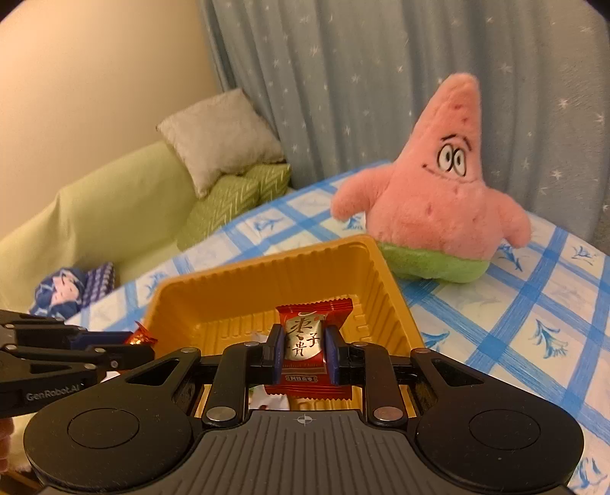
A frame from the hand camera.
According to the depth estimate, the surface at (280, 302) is thirty-five centimetres from the camera.
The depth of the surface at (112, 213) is one hundred two centimetres.
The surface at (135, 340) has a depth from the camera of eighteen centimetres.
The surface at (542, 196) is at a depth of thirty-eight centimetres.
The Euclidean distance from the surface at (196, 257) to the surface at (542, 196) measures sixty-five centimetres.
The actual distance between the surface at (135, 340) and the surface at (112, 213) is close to one hundred thirteen centimetres.
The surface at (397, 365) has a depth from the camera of nine centimetres.
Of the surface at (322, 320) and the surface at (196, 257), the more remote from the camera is the surface at (196, 257).
